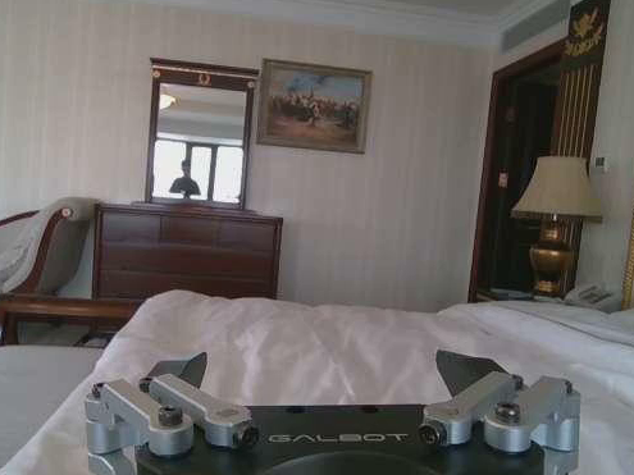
how much behind the spot at column 85, row 356 is the spot at column 594, row 48
(in m) Roughly is fine. Digits only.
=> 1.3
What's the depth to the spot at column 446, row 298 (m)? Roughly is fine. Digits only.
=> 4.0
how much further is the spot at column 459, row 209 than the spot at column 192, row 268 from the cam
(in m) Roughly is fine. Digits only.
=> 0.8
From where this photo was taken, how far away is the spot at column 305, row 282 (m)? Roughly is fine. Digits only.
=> 3.8
